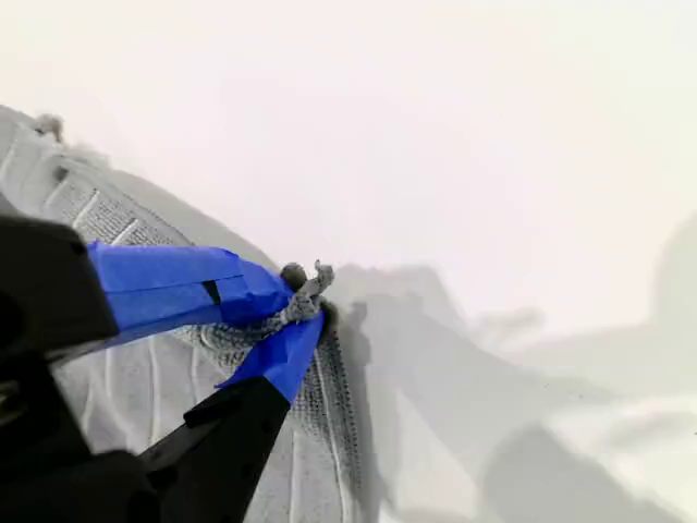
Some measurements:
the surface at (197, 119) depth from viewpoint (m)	0.200
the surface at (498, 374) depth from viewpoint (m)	0.158
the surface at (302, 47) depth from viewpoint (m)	0.166
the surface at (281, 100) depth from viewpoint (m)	0.176
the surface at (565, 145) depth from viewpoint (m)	0.132
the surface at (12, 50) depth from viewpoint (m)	0.252
